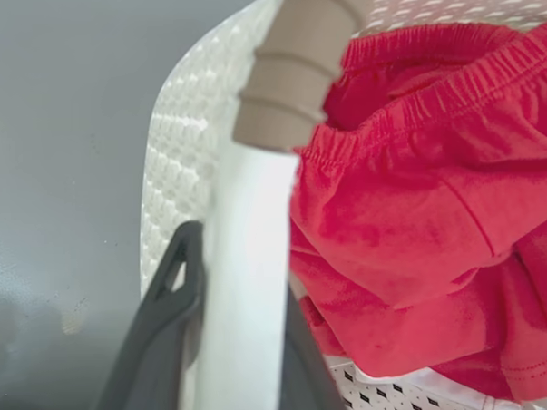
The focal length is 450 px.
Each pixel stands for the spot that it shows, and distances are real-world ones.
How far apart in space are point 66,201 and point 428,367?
0.941 ft

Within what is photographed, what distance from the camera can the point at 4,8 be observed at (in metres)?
0.30

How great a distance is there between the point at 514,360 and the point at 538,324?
2.2 centimetres

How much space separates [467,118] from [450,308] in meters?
0.10

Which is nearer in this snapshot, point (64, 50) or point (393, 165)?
point (393, 165)

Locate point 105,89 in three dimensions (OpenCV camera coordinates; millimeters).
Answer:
(-131, -91, 332)

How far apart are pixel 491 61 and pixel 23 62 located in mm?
302

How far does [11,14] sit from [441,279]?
327 mm

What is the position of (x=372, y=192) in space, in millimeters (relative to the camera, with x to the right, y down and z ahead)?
(40, -5, 191)

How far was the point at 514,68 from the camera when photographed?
178 millimetres

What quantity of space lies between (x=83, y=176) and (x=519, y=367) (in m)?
0.32

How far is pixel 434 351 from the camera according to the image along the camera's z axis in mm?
245

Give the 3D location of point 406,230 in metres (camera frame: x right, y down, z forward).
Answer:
(0.053, 0.010, 0.190)

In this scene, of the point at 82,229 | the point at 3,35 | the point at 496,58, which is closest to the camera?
the point at 496,58

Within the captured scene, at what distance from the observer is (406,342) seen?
0.24 m

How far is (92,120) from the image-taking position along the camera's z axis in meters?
0.34

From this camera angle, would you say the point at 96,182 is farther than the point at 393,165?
Yes

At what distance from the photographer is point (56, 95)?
322 millimetres

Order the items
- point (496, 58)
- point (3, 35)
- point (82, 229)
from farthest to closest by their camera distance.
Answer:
point (82, 229) > point (3, 35) > point (496, 58)

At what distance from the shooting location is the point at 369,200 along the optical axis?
19.1 cm

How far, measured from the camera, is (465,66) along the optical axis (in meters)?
0.18

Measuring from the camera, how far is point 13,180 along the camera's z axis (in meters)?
0.33
